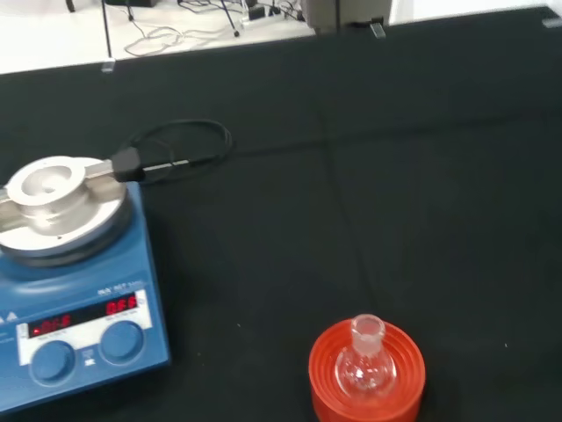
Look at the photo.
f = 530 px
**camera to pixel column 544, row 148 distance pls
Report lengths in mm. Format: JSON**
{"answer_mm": 715}

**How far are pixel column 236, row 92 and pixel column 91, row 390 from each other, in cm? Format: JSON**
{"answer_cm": 52.8}

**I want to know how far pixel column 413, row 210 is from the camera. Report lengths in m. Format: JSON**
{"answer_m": 0.647}

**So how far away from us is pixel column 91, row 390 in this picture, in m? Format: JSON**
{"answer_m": 0.504}

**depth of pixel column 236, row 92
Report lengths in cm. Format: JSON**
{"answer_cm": 87.5}

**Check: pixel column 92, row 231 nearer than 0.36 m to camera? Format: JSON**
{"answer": false}

